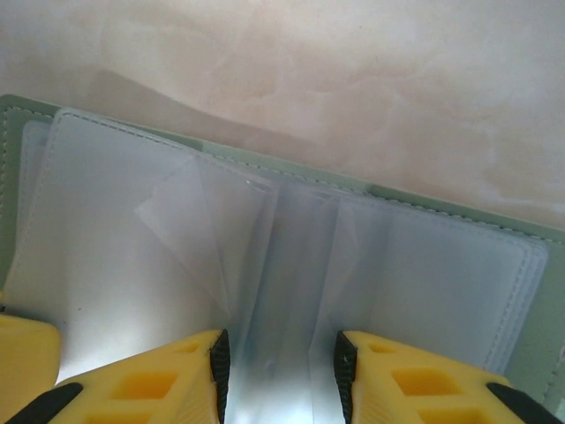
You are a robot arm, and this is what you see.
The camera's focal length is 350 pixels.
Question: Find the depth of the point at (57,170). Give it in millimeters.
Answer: 93

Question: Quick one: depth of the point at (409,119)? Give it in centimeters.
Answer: 8.4

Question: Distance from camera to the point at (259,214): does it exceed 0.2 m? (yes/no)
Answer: No

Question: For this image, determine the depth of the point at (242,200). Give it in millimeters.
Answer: 87

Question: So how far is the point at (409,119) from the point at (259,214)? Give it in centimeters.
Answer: 4.3

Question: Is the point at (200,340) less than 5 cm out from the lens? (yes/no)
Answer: No

